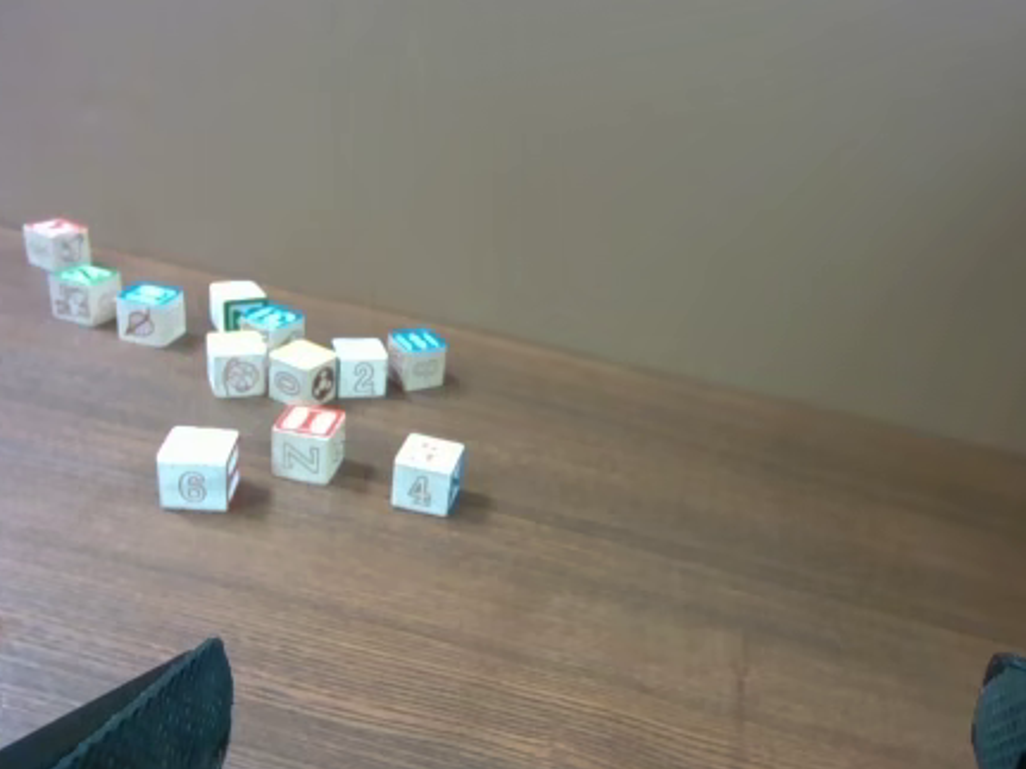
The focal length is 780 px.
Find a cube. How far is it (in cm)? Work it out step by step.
Pixel: (196, 455)
Edges: (198, 427), (198, 508)
Span in the image = 508 - 427 = 81 px
True span ≈ 3.9 cm
Distance from the camera = focal length · true span / span in the image = 780 · 3.9 / 81 = 37.6 cm
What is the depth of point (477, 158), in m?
0.574
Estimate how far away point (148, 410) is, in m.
0.439
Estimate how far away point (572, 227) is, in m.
0.591
